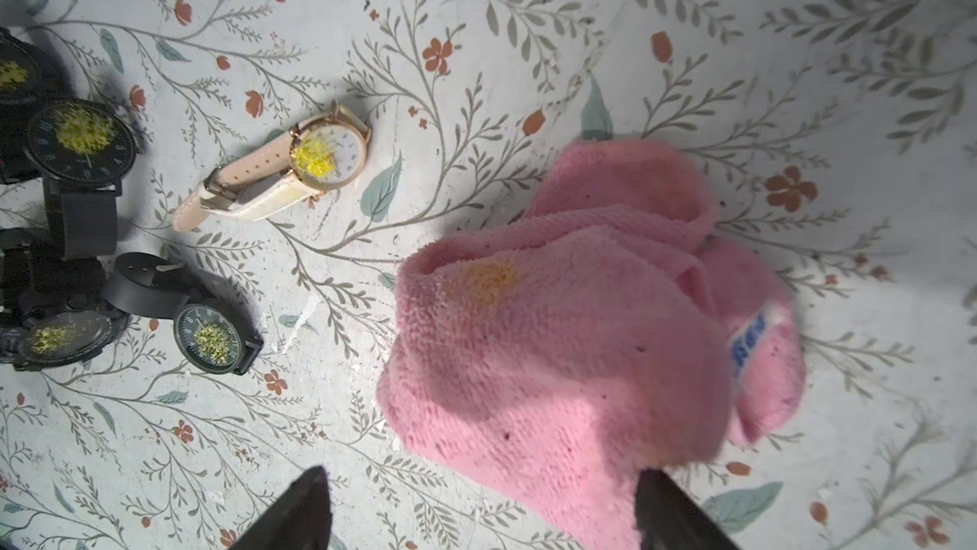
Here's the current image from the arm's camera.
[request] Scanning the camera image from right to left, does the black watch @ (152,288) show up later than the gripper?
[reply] yes
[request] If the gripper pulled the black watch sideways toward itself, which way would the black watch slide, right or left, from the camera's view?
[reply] right
